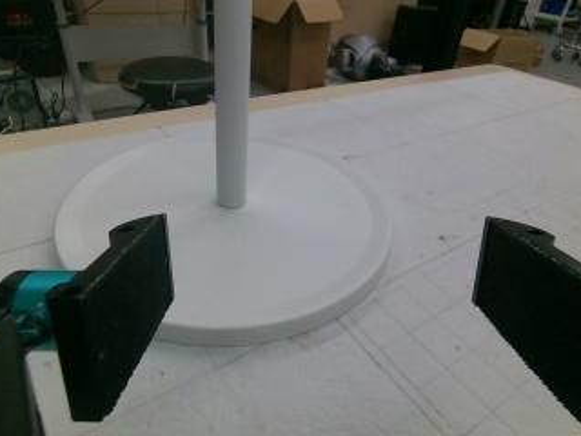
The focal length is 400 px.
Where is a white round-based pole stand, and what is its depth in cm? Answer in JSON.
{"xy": [280, 258], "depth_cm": 22.0}
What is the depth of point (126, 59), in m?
1.796
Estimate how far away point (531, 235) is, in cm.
8.8
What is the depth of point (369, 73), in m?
2.574
